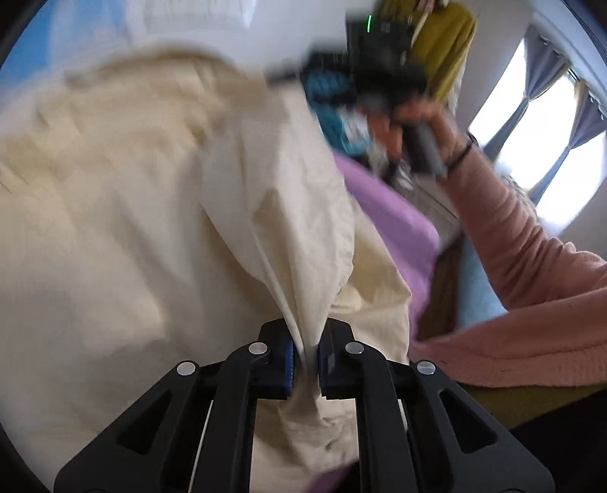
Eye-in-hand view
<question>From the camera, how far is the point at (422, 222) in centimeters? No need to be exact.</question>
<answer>Estimated at 32 centimeters.</answer>
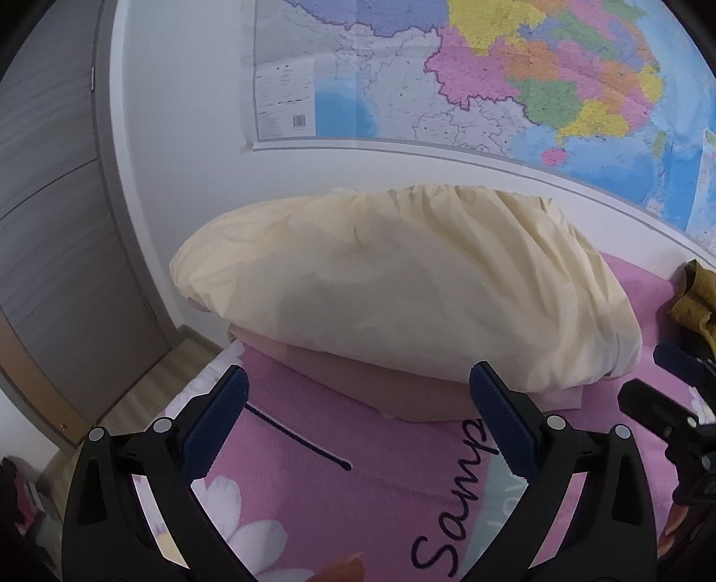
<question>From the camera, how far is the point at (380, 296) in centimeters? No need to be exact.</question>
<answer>Estimated at 16 centimeters.</answer>
